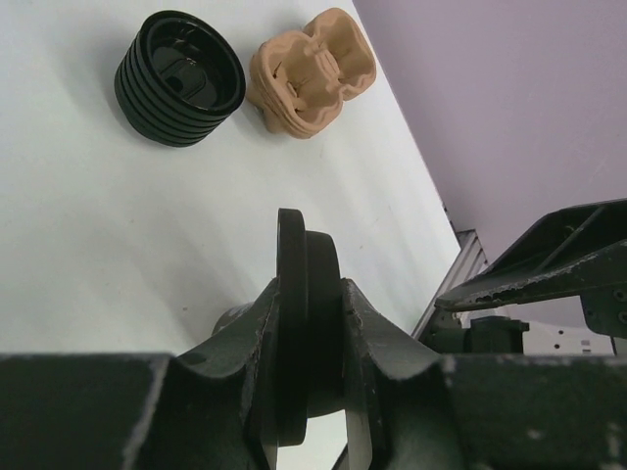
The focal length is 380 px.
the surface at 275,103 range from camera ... 39.0 cm.
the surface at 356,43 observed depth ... 51.1 cm.
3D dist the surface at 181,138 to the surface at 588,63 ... 60.8 cm.
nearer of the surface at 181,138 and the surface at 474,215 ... The surface at 181,138.
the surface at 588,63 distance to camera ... 57.4 cm.
